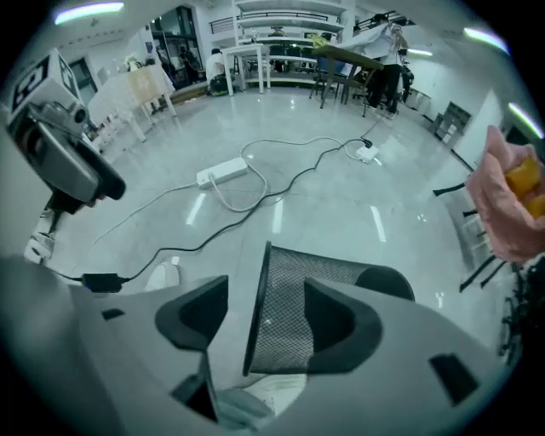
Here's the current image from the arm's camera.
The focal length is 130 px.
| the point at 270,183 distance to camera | 19.7 inches |
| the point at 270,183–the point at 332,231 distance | 11.4 inches |
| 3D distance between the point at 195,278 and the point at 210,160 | 22.0 inches |
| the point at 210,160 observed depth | 24.2 inches |
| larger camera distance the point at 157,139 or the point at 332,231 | The point at 157,139 |
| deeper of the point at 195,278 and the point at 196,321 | The point at 195,278 |
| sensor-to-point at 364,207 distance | 16.5 inches |
